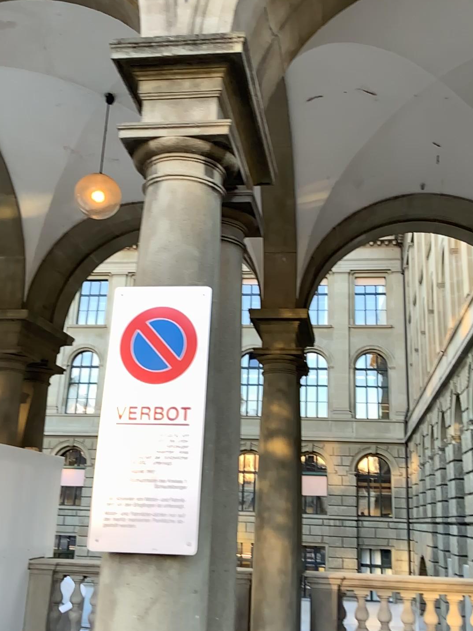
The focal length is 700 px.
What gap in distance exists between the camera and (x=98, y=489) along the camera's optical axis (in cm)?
269

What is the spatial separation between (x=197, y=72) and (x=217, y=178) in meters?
0.50

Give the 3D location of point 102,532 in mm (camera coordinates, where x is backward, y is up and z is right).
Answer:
(-2629, -791, -491)

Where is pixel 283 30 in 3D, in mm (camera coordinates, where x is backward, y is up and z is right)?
(-4052, 1676, 277)

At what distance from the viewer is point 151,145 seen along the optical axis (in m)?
3.06

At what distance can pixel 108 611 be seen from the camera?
249 centimetres

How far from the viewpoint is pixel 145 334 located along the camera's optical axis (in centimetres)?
277

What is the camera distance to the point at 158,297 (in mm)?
2840

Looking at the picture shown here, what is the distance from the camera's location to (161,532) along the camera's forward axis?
2.59 meters

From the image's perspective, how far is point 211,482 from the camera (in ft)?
10.8

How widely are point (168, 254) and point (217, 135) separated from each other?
578mm

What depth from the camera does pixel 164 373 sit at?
274 centimetres

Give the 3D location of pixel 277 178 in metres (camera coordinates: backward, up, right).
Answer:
(-4.05, 0.79, 0.24)

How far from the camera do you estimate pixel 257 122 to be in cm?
386
